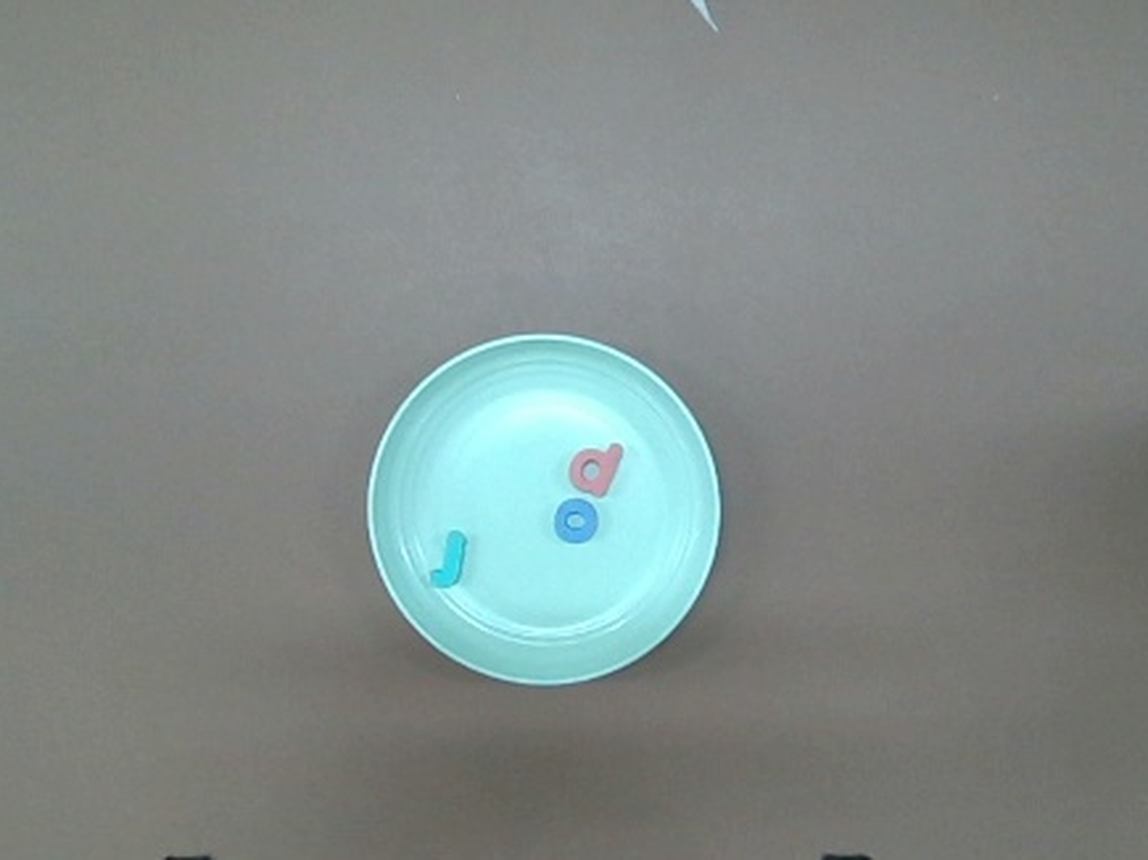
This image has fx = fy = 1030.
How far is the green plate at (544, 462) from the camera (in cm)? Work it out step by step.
Physical size ≈ 19.6 cm
Edge pixels: (420, 631), (667, 385)
Size in pixels = √((667 − 420)² + (631 − 385)²) = 349 px
Depth = focal length × physical size ÷ size in pixels = 1030 × 19.6 ÷ 349 = 57.8 cm
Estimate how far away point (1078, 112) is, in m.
0.57
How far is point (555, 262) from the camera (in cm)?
58.4
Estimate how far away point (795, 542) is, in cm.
59.7
